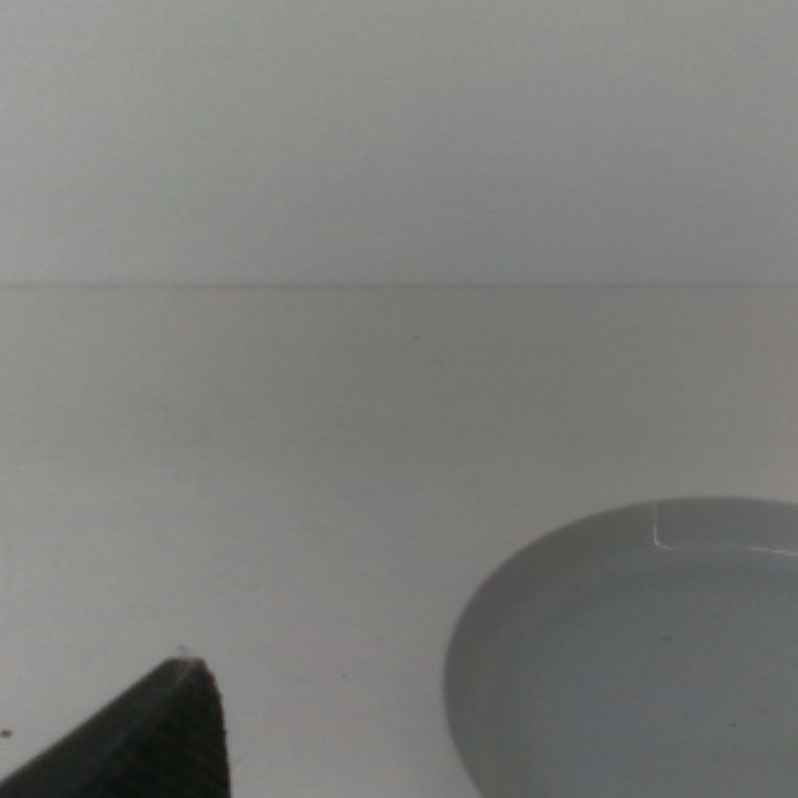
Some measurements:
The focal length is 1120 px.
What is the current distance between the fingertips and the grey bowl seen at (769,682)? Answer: That's about 9.9 inches.
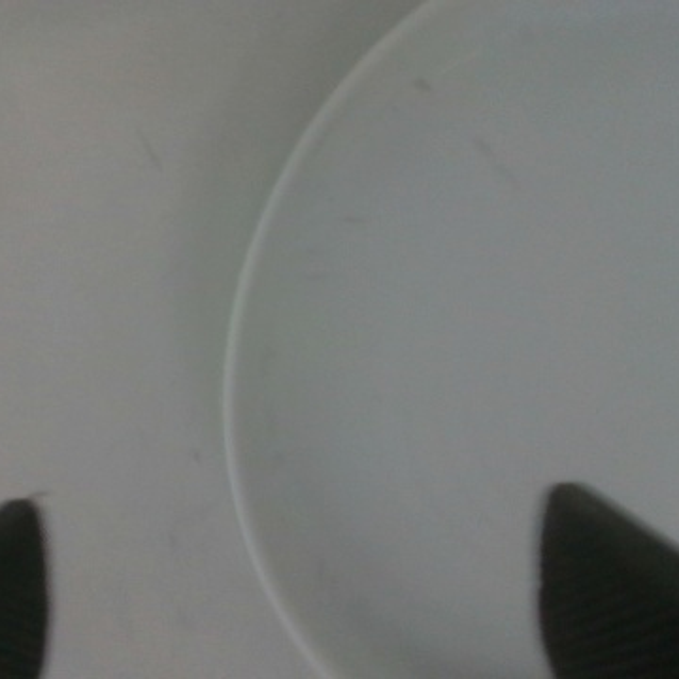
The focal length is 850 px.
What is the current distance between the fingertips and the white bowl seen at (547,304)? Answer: That's about 3.9 inches.
